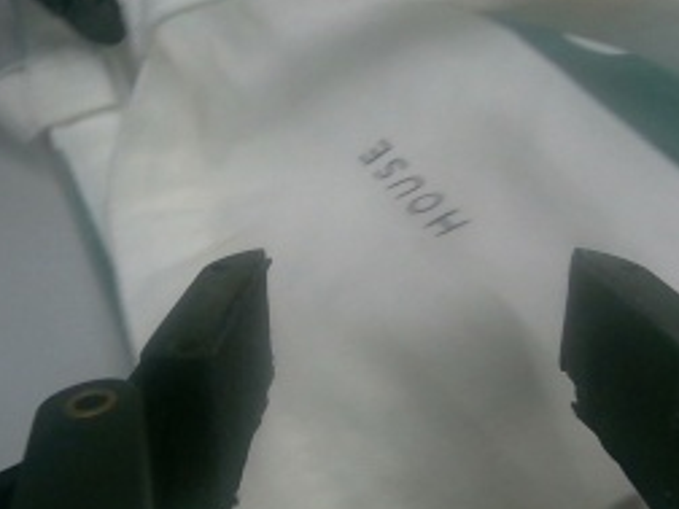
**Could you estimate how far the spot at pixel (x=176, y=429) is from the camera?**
72 mm

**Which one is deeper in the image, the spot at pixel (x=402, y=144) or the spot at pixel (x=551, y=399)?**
The spot at pixel (x=402, y=144)

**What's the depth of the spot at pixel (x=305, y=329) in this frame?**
159 mm

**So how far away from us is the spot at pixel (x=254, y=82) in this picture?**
195 mm

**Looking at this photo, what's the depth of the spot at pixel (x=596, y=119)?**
170 mm

